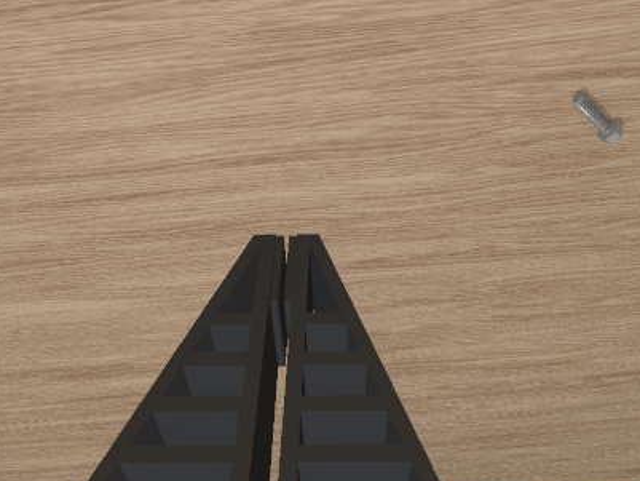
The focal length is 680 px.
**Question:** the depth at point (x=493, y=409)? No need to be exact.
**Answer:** 0.65 metres.

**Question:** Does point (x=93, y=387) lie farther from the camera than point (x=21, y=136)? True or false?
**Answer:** True.

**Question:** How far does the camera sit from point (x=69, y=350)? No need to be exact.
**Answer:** 0.58 metres.

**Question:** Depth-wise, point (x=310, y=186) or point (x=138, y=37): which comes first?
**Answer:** Point (x=138, y=37).

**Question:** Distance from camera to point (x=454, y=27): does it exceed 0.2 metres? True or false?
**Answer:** True.

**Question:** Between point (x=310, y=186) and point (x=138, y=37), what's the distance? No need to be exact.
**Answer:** 0.14 metres.

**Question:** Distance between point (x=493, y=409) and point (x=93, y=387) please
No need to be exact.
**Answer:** 0.37 metres.

